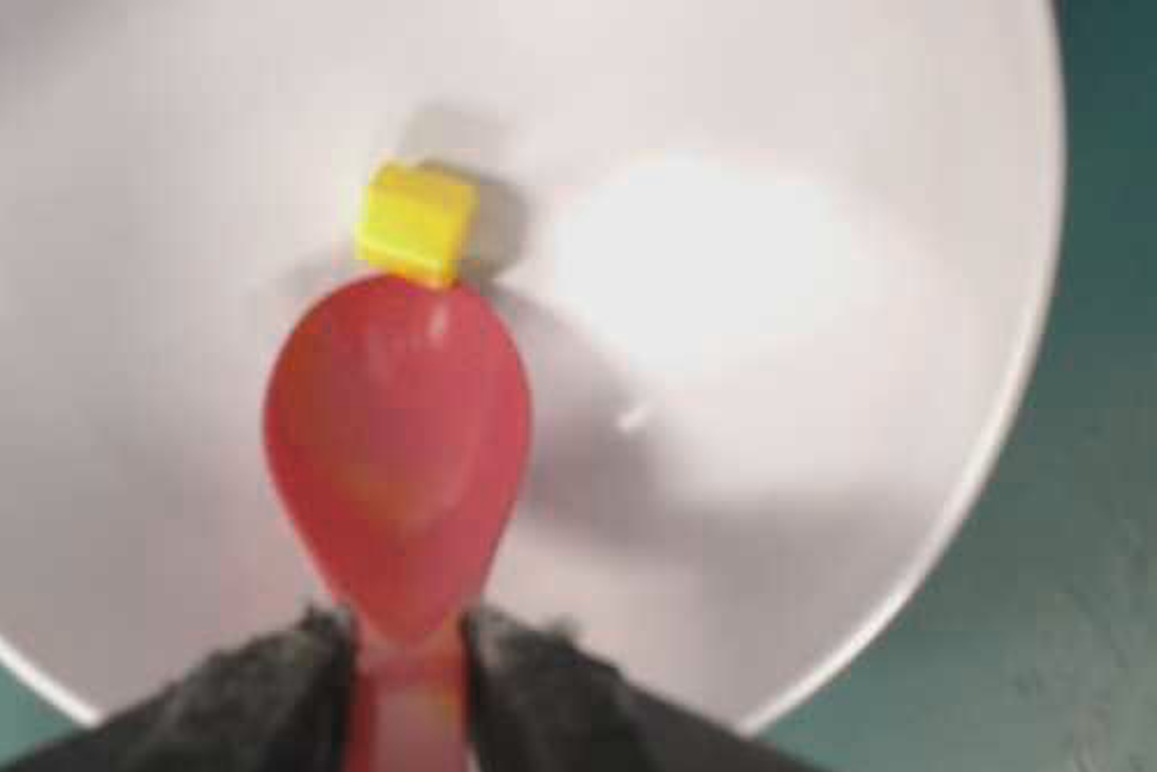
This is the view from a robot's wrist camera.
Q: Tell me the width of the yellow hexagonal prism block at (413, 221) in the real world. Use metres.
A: 0.016 metres.
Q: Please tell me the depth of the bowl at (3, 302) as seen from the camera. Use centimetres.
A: 21.4 centimetres.
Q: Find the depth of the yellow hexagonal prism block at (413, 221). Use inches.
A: 8.4 inches.
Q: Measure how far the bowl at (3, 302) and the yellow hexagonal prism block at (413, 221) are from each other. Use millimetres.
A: 59 millimetres.
